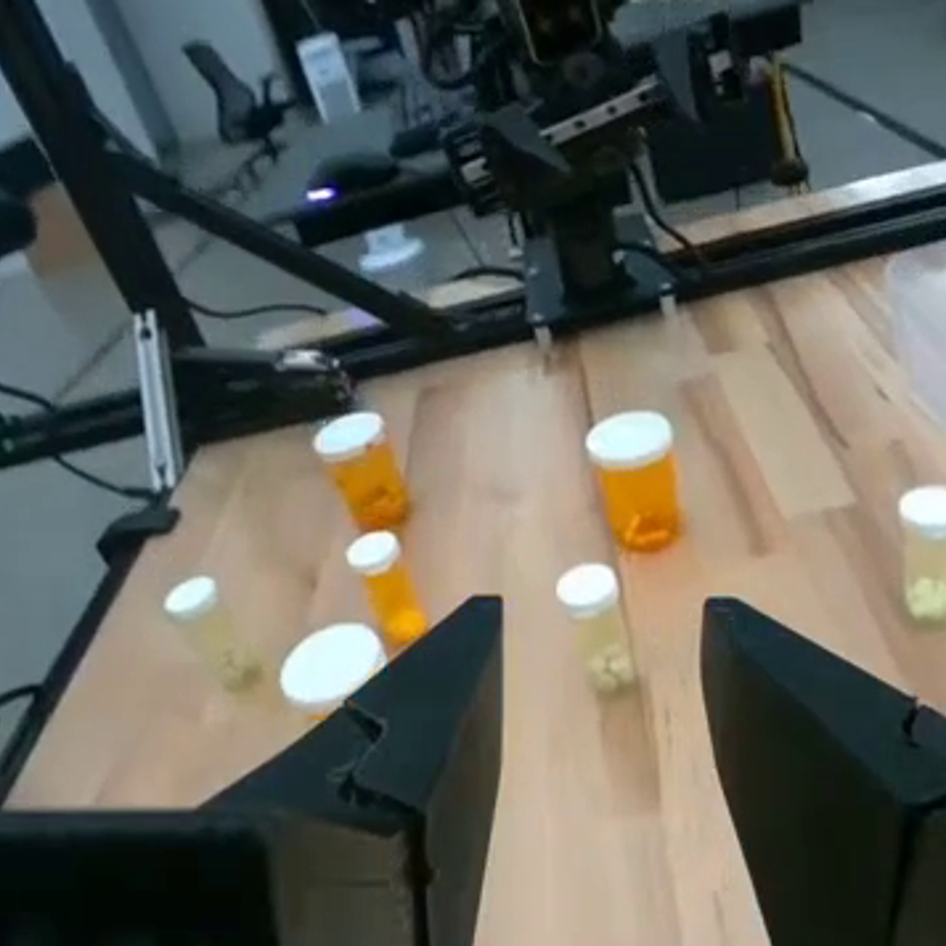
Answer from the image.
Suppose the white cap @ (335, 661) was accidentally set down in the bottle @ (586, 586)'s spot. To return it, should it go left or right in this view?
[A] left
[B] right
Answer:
A
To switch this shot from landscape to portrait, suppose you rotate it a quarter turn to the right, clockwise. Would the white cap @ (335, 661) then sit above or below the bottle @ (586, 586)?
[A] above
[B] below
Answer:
A
